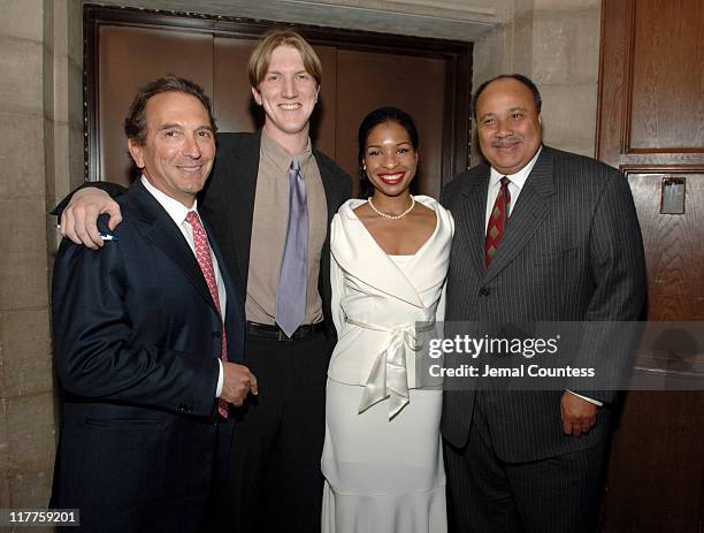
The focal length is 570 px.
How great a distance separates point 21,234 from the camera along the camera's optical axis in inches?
94.0

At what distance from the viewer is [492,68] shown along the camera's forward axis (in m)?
3.14

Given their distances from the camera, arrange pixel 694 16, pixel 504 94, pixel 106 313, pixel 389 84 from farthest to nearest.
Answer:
pixel 389 84 > pixel 694 16 > pixel 504 94 > pixel 106 313

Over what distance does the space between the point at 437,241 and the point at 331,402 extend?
0.72 metres

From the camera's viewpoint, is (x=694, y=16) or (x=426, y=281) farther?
(x=694, y=16)

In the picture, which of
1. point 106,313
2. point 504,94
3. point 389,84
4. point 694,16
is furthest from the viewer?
point 389,84

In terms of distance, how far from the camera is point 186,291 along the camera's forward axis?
63.9 inches

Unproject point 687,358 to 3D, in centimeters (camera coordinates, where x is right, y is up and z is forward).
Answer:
(162, -44, 273)

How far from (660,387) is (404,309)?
158cm

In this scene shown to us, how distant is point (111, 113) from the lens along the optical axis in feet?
9.34

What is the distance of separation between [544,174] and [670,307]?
1.25 meters

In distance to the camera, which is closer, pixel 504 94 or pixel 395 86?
pixel 504 94

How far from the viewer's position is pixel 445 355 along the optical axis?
2.11 meters

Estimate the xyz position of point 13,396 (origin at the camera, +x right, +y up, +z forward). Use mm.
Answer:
(-1457, -559, 2434)

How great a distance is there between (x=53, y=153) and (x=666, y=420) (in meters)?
3.15

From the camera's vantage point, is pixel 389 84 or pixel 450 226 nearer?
pixel 450 226

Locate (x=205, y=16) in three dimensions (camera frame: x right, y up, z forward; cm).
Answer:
(-75, 128, 289)

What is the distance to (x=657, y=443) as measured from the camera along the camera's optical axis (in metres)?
2.80

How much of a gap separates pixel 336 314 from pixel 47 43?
1.71 m

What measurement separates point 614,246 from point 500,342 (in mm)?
495

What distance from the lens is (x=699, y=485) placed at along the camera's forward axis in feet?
9.00

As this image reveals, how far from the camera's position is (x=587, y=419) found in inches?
76.2

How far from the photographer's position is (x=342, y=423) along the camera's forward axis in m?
2.11
